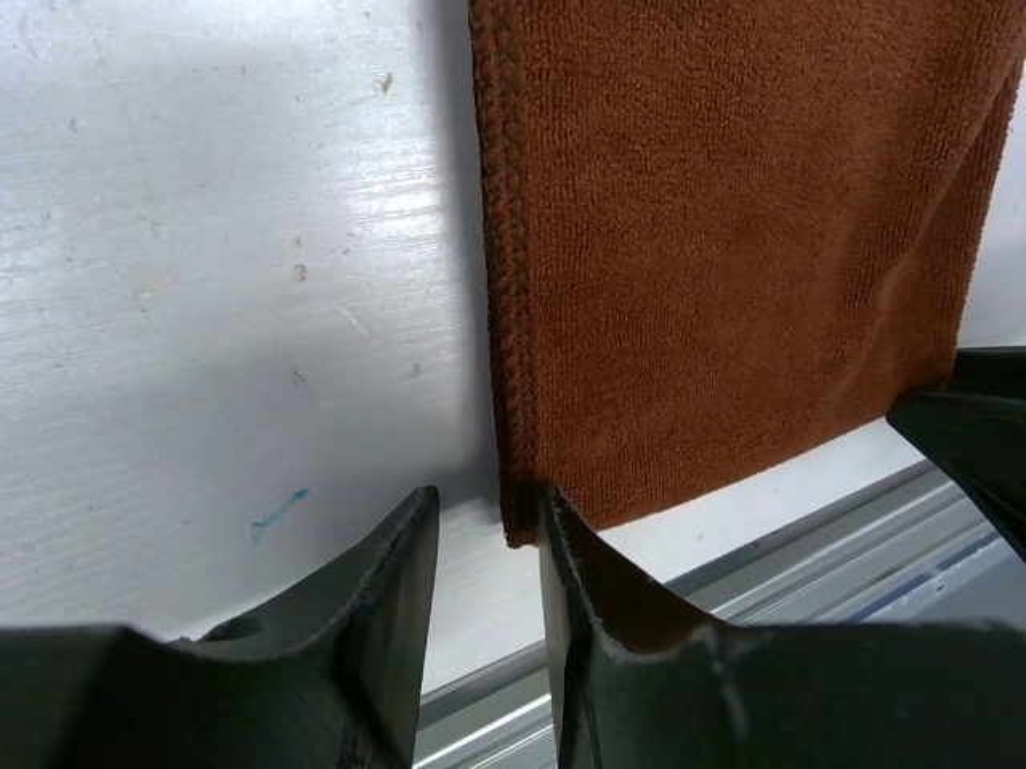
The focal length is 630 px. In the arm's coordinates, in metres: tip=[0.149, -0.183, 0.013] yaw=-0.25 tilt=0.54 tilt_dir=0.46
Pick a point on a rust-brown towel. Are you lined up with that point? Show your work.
Rust-brown towel: at (739, 191)
Where the gripper would land: (474, 471)
Error right in the picture ~ 0.066 m
Error up in the picture ~ 0.064 m
Picture right, in the arm's axes = (cos(yaw), sin(yaw)) = (cos(-0.25), sin(-0.25)) = (0.969, -0.247)
Picture up, in the arm's axes = (-sin(yaw), cos(yaw)) = (0.247, 0.969)
Move = error right * picture right + error up * picture up = 0.066 * (0.969, -0.247) + 0.064 * (0.247, 0.969) = (0.080, 0.046) m
Goal = tip + move = (0.149, -0.183) + (0.080, 0.046) = (0.229, -0.137) m
Distance to move = sqrt(0.080**2 + 0.046**2) = 0.092 m
Lined up (within 0.02 m)? 0.092 >= 0.02, so no
